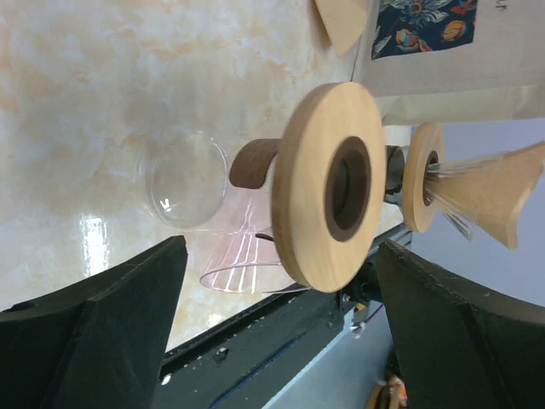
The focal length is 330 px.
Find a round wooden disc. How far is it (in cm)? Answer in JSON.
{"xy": [324, 221], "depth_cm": 17.3}
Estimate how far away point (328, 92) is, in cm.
16.0
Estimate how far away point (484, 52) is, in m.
0.403
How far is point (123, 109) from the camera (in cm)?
22.8
